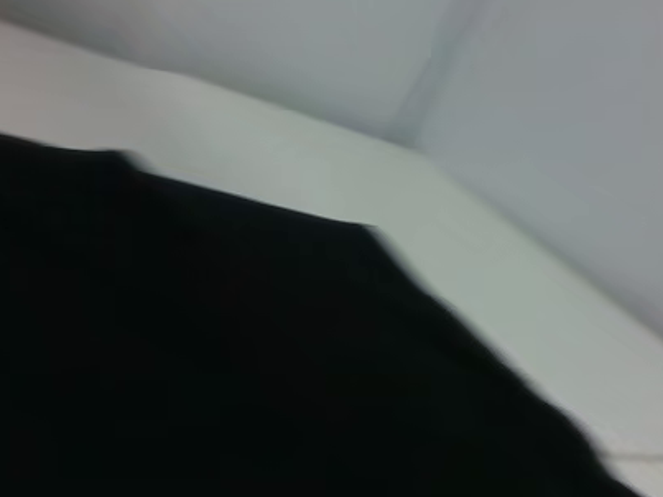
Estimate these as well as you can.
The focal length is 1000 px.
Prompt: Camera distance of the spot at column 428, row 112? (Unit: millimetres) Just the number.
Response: 1118

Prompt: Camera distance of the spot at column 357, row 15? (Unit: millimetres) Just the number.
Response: 1027

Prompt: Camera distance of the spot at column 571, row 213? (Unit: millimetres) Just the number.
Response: 986

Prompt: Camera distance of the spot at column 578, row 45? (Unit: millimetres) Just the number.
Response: 993

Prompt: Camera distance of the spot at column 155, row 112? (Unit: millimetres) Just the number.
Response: 806

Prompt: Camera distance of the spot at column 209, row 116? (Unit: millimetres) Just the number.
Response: 866

